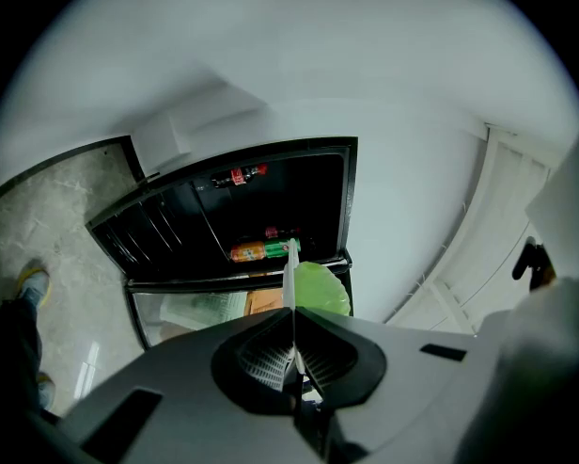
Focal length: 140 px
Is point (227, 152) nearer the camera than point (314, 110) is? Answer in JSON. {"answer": true}
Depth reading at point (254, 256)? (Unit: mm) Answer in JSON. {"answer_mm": 429}
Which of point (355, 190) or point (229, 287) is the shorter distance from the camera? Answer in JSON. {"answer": "point (229, 287)"}
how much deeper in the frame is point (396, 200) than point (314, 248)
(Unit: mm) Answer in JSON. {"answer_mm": 340}
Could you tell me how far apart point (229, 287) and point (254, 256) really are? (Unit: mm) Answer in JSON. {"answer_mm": 123}
